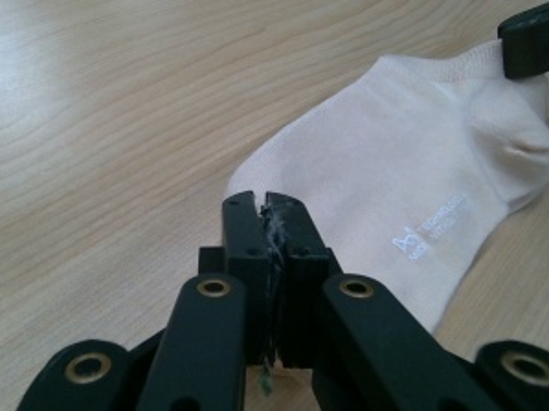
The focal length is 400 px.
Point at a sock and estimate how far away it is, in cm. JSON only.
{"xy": [426, 151], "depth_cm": 17.0}
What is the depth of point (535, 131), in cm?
17.3
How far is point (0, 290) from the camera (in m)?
0.13
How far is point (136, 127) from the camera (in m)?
0.18
